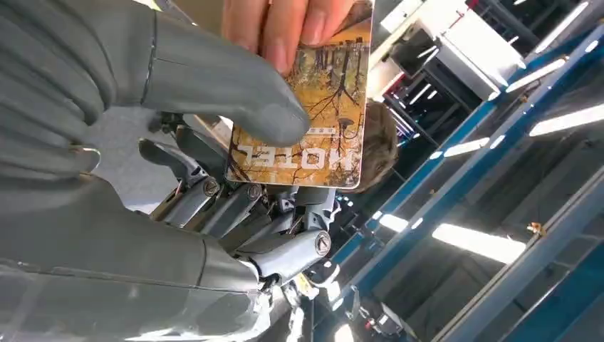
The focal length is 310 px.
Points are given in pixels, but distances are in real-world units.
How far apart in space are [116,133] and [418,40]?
2669mm

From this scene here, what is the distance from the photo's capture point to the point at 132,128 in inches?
83.26

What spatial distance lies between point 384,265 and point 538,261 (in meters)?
2.075

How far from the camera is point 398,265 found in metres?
3.847

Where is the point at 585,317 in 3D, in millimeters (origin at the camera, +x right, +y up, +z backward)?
(1299, -661, -1406)

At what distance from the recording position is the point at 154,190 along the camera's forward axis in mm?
3199

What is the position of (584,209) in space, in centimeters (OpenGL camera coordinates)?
(185.7, -23.5, -200.9)

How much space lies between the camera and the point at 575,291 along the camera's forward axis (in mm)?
1486

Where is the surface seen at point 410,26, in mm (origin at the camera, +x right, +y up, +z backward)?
(985, 1343, -2786)

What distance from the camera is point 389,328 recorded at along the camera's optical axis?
76.22 inches

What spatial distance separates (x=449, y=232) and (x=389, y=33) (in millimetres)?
2102

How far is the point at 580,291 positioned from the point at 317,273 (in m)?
1.395

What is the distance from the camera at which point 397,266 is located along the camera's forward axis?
382.6 cm

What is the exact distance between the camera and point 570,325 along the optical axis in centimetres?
141.3

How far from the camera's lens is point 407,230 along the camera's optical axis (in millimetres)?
3911

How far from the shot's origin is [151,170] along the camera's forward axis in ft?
9.180
